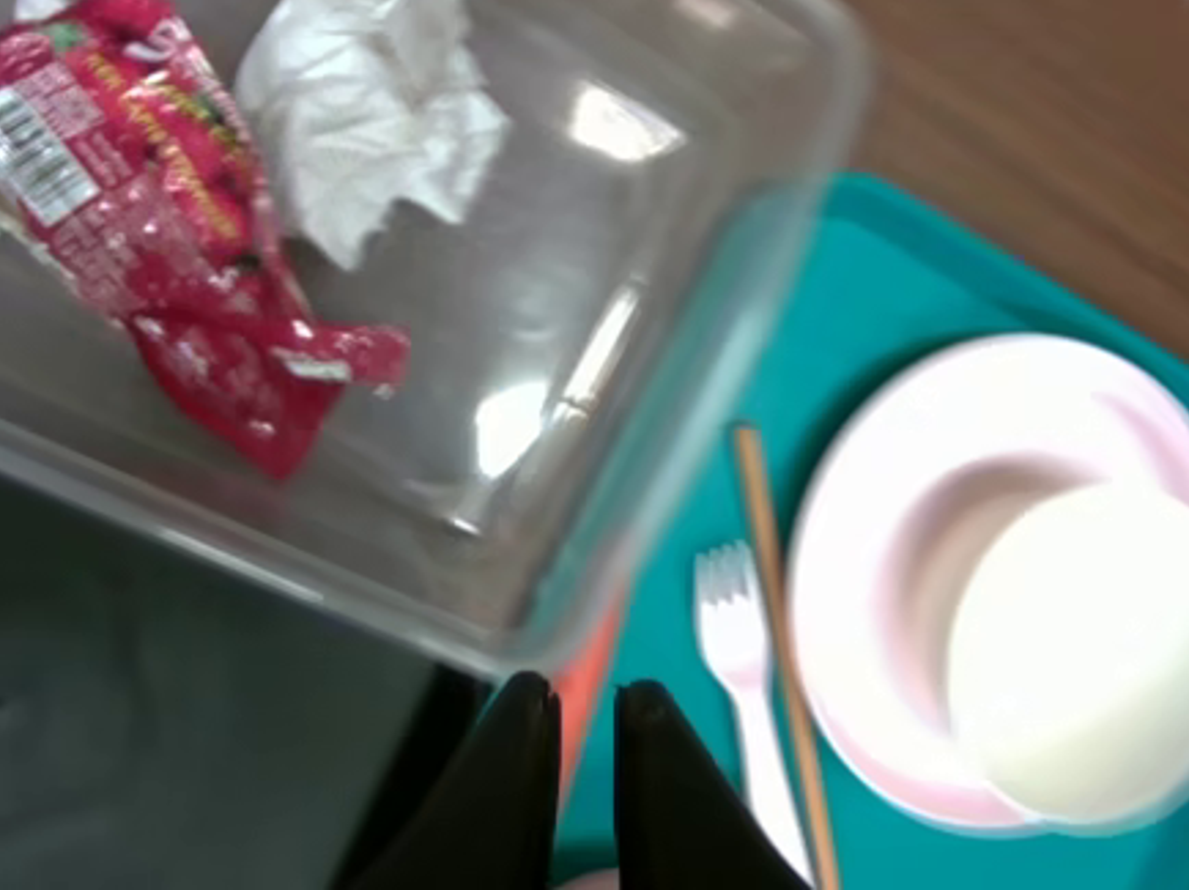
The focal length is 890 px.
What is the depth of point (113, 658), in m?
0.29
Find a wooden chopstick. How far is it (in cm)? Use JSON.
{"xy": [746, 442], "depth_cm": 32.2}
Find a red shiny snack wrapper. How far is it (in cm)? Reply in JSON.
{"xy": [89, 121], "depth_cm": 22.8}
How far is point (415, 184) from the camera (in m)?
0.27
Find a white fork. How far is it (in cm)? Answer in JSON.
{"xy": [730, 590], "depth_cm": 32.3}
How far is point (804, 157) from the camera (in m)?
0.22
